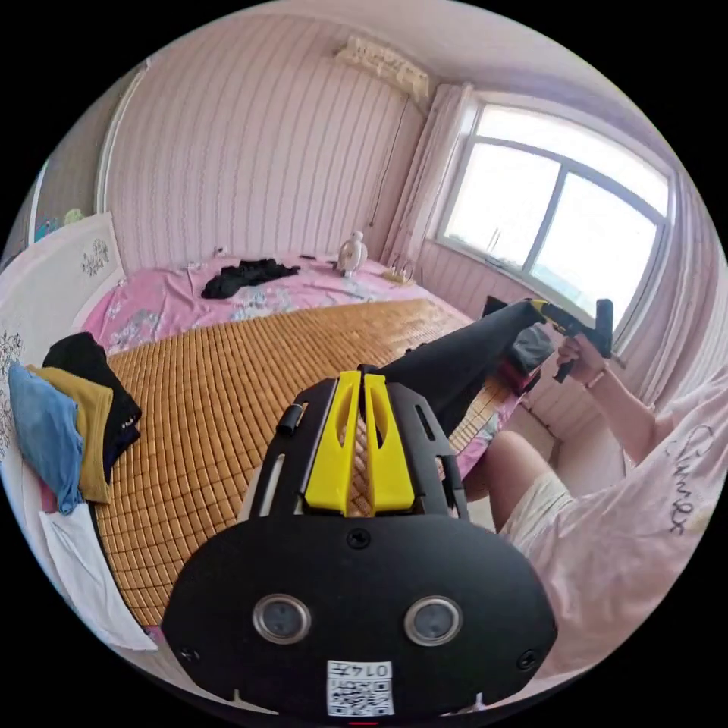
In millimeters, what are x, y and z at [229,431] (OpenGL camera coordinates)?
(-407, -177, -543)

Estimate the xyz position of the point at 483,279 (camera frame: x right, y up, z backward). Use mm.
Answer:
(1328, 1043, -2078)

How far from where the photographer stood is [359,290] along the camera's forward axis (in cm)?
153.5

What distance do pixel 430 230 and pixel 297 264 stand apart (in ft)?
6.115

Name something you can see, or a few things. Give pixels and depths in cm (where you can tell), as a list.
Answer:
- bamboo mat (227, 394): 62.9 cm
- white fan (351, 254): 165.8 cm
- dark garment (246, 274): 125.9 cm
- black long sleeve shirt (462, 353)

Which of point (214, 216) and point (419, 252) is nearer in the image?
point (214, 216)

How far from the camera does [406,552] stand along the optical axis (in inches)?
1.70

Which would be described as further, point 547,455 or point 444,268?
point 444,268

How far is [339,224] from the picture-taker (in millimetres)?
2215

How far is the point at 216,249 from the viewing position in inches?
63.48

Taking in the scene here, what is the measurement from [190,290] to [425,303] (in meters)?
1.756

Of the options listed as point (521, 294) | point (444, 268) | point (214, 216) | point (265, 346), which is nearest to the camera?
point (265, 346)

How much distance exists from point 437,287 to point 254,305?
227.3 cm

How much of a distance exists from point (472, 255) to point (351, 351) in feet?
7.019

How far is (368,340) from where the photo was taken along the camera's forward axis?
1068mm

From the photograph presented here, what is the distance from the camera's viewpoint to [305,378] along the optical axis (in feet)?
2.562

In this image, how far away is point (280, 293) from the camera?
1252mm

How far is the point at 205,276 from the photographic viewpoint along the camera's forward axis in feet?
4.095
